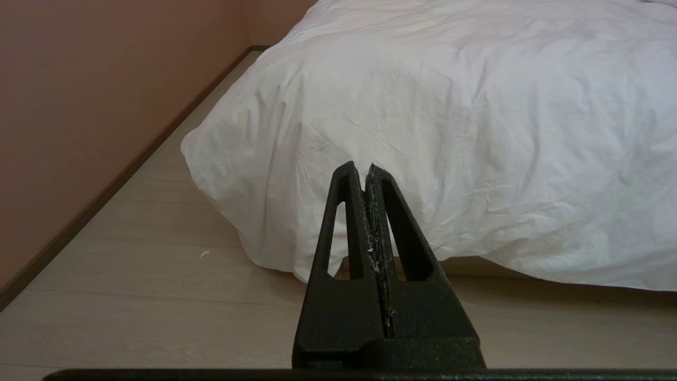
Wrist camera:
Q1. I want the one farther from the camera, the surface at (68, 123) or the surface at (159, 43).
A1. The farther one is the surface at (159, 43).

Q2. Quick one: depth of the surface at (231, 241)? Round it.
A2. 42 inches from the camera.

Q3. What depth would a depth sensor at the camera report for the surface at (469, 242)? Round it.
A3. It's 26 inches away.

